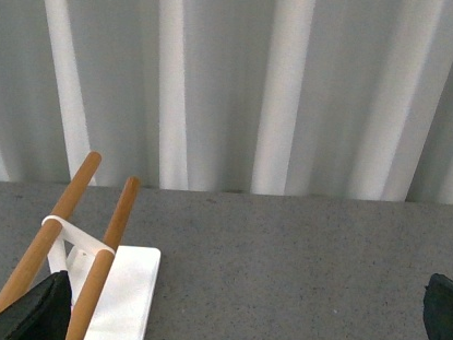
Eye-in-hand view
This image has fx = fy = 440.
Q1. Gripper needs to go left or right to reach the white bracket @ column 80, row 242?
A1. left

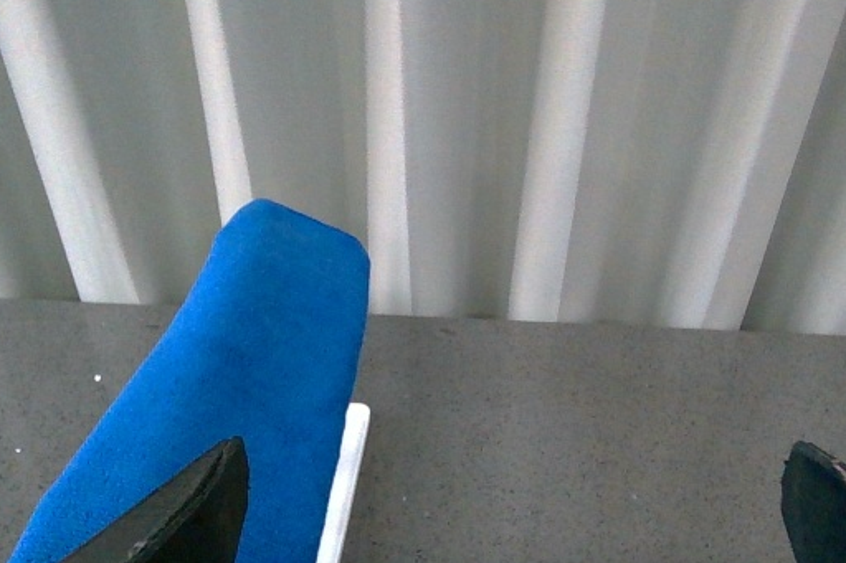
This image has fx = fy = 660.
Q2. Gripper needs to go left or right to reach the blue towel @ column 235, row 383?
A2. left

